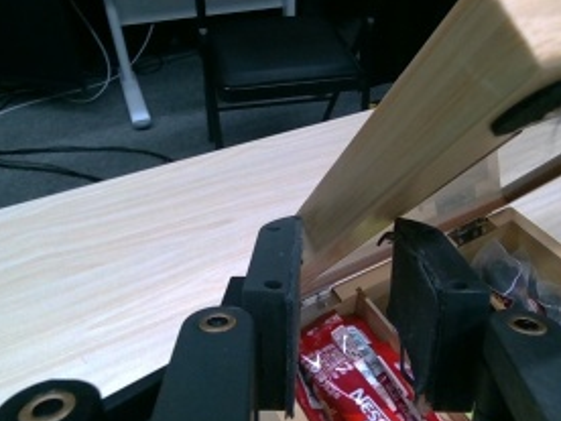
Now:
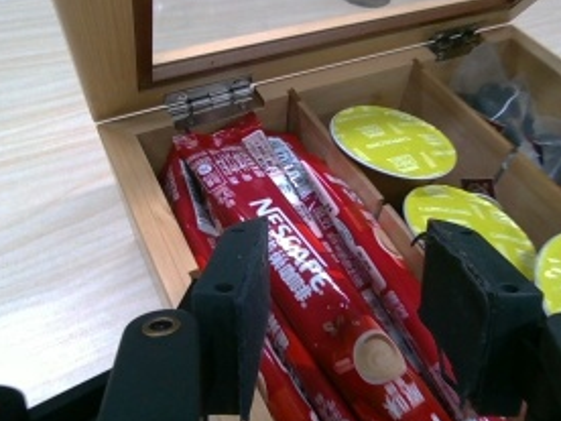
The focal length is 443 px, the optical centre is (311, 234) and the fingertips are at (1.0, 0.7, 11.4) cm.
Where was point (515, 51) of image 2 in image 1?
[515, 231]
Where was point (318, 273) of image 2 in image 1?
out of view
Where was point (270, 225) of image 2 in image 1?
[366, 411]
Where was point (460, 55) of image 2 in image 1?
[474, 239]
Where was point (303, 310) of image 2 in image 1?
out of view
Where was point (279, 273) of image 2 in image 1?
out of view
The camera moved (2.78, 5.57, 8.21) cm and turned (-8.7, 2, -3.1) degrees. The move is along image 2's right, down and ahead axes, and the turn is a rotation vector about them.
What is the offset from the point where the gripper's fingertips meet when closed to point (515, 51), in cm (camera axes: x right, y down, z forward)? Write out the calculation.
In image 1: (515, 231)
Lens distortion: small
Corrected for the turn = (515, 231) rotated by (8.7, -2, 3.1) degrees = (500, 174)
Disparity in y = 174 - 51 = 123 px
Pixels from centre = 174 - 234 = -60 px
Depth = (focal length · move down - pixels from centre · move ahead) / disparity = (443 · 5.57 - (-60) · 8.21) / 123 = (2467.51 - (-492.6)) / 123 = 2960.11 / 123 = 24.1 cm
Right of the camera = (x - centre x) · depth / focal length = (515 - 311) · 24.1 / 443 = 11.1 cm
Down from the camera = (y - centre y) · depth / focal length = (51 - 234) · 24.1 / 443 = -10.0 cm
From the fingertips = (right, down, depth) - fingertips = (11.1, -10.0, 24.1) - (1.0, 0.7, 11.4) = (10.1, -10.7, 12.7) cm
Between the fingers? no
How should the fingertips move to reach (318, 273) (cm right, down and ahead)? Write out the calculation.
In image 1: out of view, so can't triangulate
Depth ≈ 13.1 cm
Right of the camera = (x - centre x) · depth / focal length = (318 - 311) · 13.1 / 443 = 0.2 cm
Down from the camera = (y - centre y) · depth / focal length = (273 - 234) · 13.1 / 443 = 1.2 cm
From the fingertips = (right, down, depth) - fingertips = (0.2, 1.2, 13.1) - (1.0, 0.7, 11.4) = (-0.8, 0.5, 1.7) cm
Between the fingers? no
